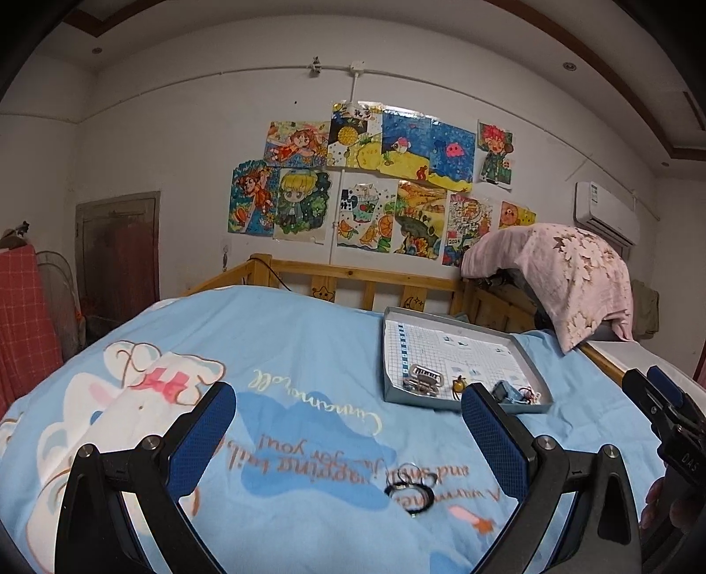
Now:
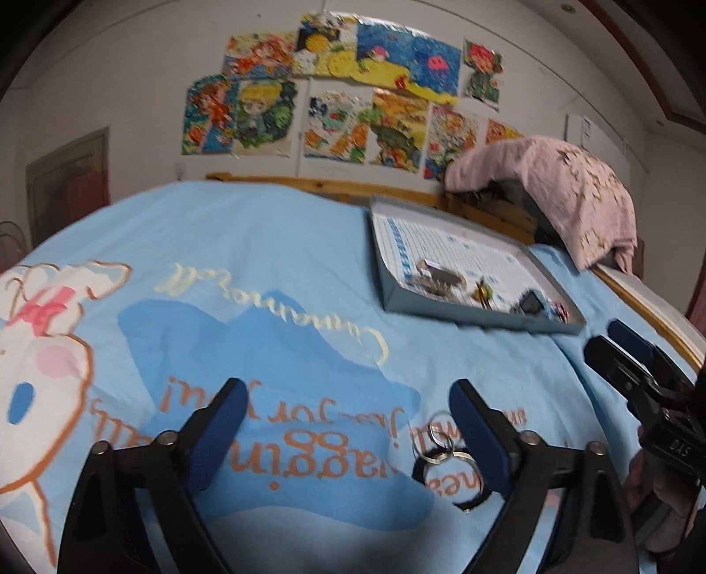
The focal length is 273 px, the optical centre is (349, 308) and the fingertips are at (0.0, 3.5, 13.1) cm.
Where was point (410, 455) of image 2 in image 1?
[384, 483]
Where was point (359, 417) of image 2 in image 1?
[356, 461]
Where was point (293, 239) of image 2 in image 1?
[327, 350]
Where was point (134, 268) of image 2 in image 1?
[226, 365]
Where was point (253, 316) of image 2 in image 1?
[301, 405]
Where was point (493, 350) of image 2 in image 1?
[457, 427]
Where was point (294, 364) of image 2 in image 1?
[324, 432]
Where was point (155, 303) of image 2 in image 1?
[251, 394]
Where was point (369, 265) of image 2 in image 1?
[378, 366]
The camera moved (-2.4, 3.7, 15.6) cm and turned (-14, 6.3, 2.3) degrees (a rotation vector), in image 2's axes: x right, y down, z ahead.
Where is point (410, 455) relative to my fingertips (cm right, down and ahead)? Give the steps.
Match in image 1: (384, 483)
Lens distortion: too large to triangulate
Depth: about 15.0 cm
Right of the camera: about 3.9 cm
Down from the camera: about 9.2 cm
From the fingertips = (right, down, depth) - fingertips = (3.9, 9.2, 15.0) - (0.0, 3.5, 13.1) = (3.9, 5.7, 1.9) cm
Between the fingers? no
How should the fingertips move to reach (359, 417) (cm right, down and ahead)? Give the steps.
Match in image 1: (356, 461)
Lens distortion: too large to triangulate
Depth: about 15.8 cm
Right of the camera: about 0.7 cm
Down from the camera: about 6.7 cm
From the fingertips = (right, down, depth) - fingertips = (0.7, 6.7, 15.8) - (0.0, 3.5, 13.1) = (0.7, 3.2, 2.7) cm
Between the fingers? no
